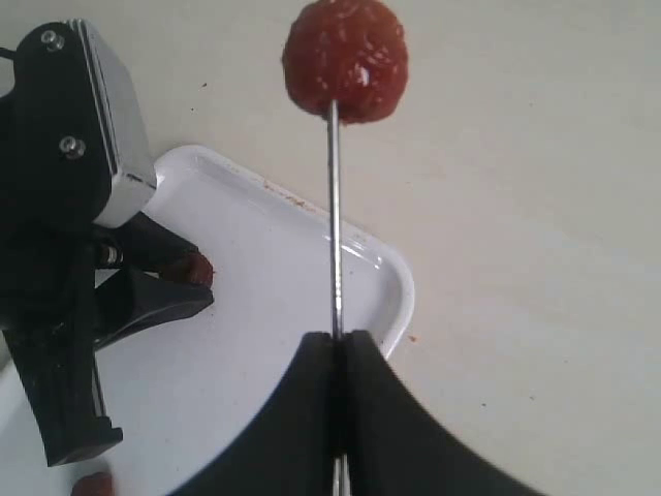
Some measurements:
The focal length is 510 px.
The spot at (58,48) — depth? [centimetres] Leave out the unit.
15.3

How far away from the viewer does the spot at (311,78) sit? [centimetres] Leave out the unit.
10.1

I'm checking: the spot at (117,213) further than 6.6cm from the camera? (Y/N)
Y

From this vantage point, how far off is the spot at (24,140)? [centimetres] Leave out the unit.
15.7

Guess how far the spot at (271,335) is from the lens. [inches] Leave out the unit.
10.8

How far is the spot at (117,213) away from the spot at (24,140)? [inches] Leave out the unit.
1.4

